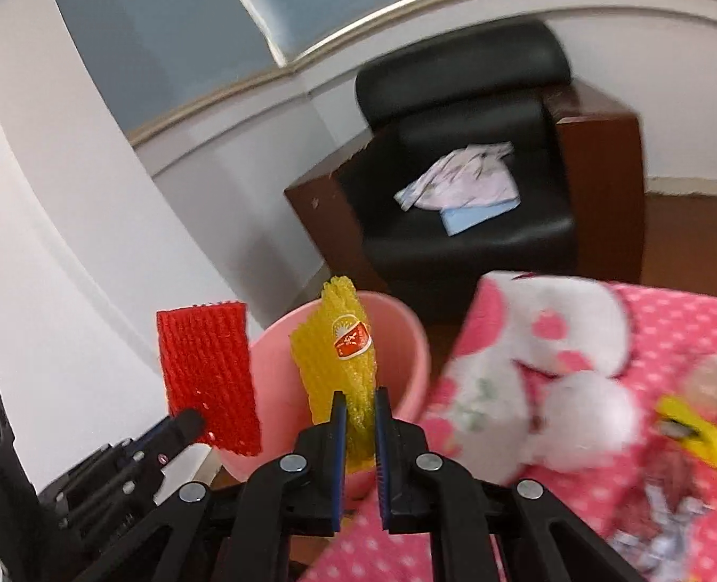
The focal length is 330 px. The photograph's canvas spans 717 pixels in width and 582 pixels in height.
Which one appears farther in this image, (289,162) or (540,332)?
(289,162)

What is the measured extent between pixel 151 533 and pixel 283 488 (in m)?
0.033

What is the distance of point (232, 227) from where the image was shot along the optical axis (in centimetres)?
115.2

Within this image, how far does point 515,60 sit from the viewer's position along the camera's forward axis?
792mm

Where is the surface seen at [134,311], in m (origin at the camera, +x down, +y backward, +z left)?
(0.041, -0.675, 0.555)

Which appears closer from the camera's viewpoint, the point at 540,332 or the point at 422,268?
the point at 540,332

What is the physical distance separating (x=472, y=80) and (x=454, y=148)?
0.871 feet

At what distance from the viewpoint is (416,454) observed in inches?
3.08

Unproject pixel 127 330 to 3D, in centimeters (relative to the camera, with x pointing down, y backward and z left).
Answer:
(9.1, -69.1, 59.7)

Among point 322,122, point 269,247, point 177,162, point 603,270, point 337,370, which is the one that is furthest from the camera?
point 322,122

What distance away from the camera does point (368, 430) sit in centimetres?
10.8

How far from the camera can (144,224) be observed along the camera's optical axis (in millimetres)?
683

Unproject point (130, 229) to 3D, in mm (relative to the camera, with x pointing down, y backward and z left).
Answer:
(-161, -653, 556)

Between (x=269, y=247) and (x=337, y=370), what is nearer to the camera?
(x=337, y=370)

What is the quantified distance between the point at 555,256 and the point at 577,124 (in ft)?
0.944

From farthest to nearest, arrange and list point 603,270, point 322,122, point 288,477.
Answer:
1. point 322,122
2. point 603,270
3. point 288,477

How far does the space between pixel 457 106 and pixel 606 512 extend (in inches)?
46.05

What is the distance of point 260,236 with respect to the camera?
1.254m

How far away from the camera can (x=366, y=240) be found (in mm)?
874

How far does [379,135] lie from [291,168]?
0.516m

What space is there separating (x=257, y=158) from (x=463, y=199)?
0.868 metres

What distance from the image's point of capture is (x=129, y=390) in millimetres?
724

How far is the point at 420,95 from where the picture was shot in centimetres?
101.3
